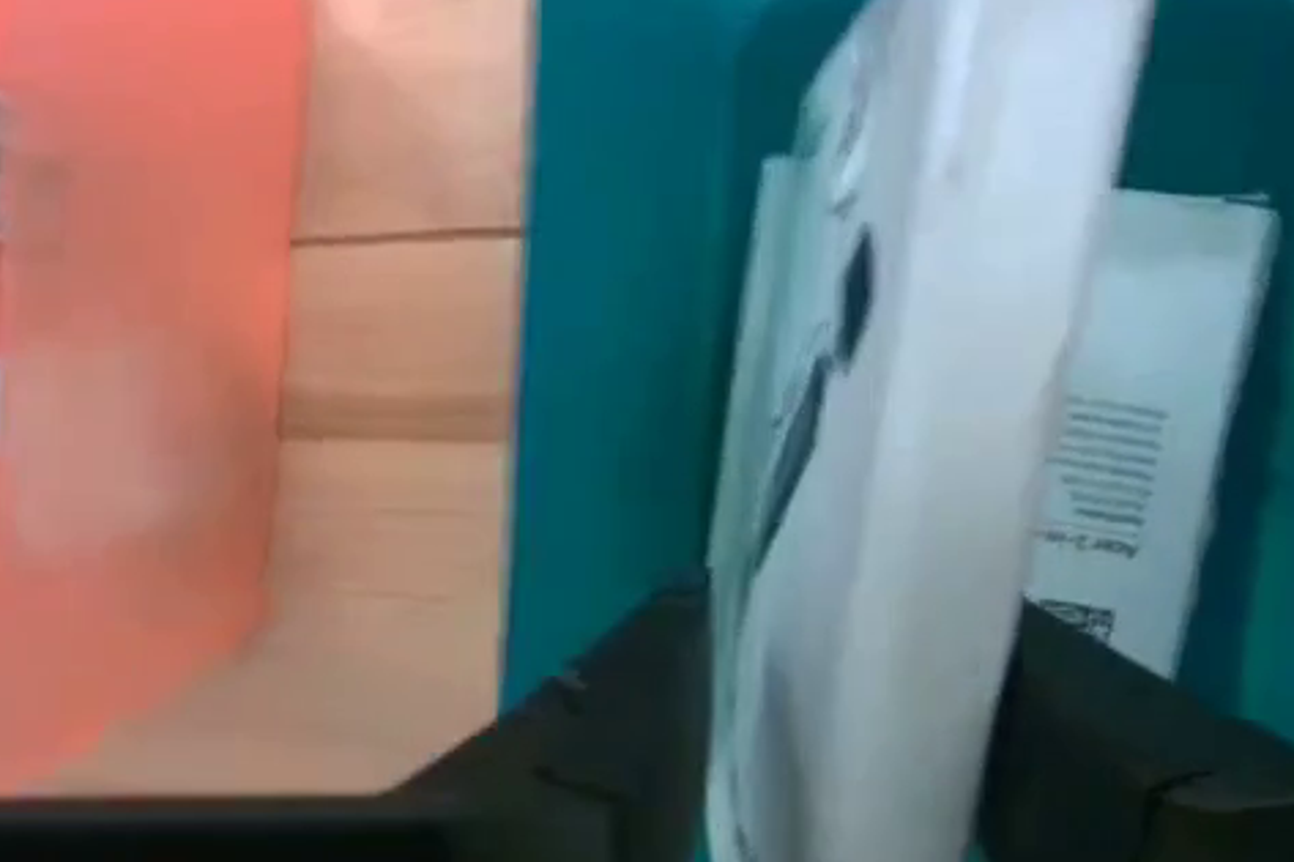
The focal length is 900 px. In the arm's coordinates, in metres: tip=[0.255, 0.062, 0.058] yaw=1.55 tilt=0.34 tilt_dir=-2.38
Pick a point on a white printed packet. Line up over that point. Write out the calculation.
White printed packet: pixel (912, 444)
Where the gripper would land: (847, 620)
Error right in the image ≈ 0.009 m
Error up in the image ≈ 0.024 m
Image right, in the arm's axes = (cos(yaw), sin(yaw)) = (cos(1.55), sin(1.55)) = (0.021, 1.000)
Image up, in the arm's axes = (-sin(yaw), cos(yaw)) = (-1.000, 0.021)
Move = error right × image right + error up × image up = 0.009 × (0.021, 1.000) + 0.024 × (-1.000, 0.021) = (-0.024, 0.010) m
New position = tip + move = (0.255, 0.062) + (-0.024, 0.010) = (0.231, 0.072) m
Distance to move = √((-0.024)² + 0.010²) = 0.026 m
Lined up already (within 0.02 m)? 0.026 ≥ 0.02, so no
